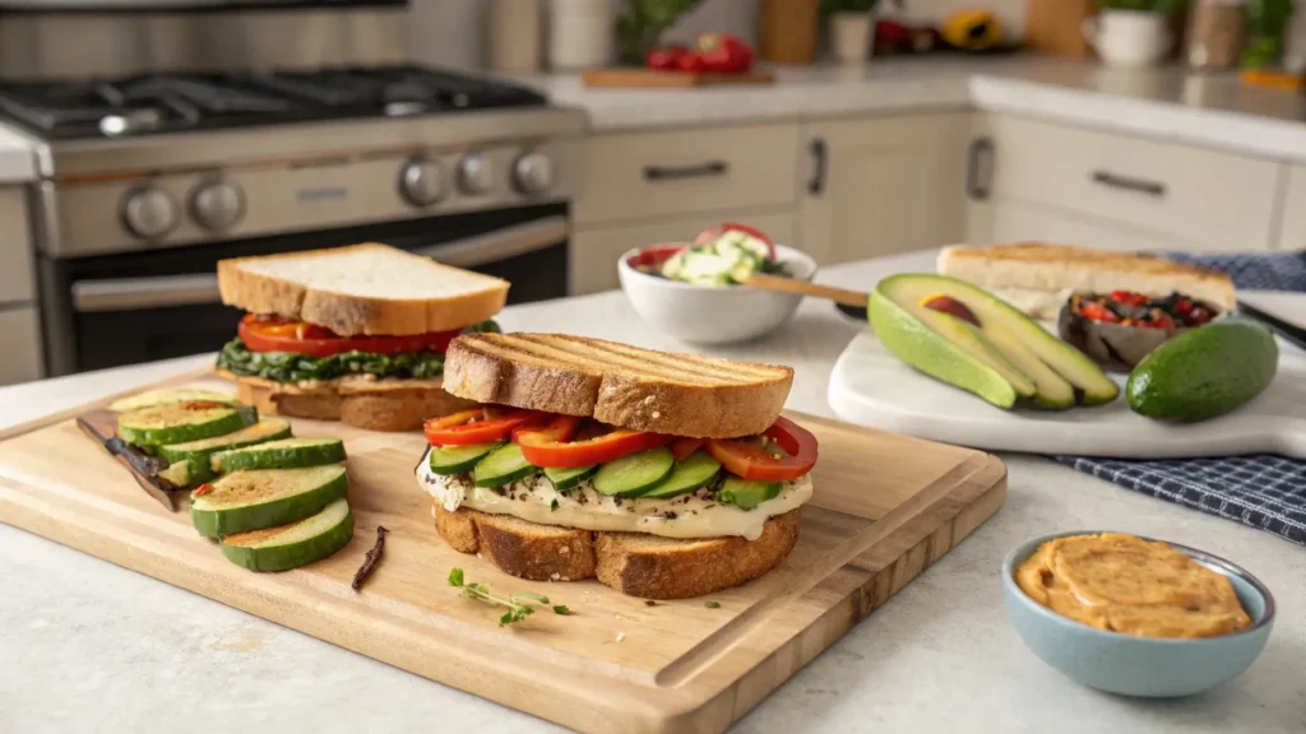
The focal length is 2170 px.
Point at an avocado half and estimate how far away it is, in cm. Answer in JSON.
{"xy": [982, 347], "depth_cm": 101.0}
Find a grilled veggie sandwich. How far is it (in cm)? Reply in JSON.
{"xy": [616, 463], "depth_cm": 85.4}
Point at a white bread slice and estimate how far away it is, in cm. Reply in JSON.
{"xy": [619, 554], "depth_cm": 83.4}
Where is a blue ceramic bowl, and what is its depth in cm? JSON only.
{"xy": [1133, 650], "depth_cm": 74.2}
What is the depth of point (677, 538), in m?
0.840
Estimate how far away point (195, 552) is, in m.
0.849
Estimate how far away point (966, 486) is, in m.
0.919
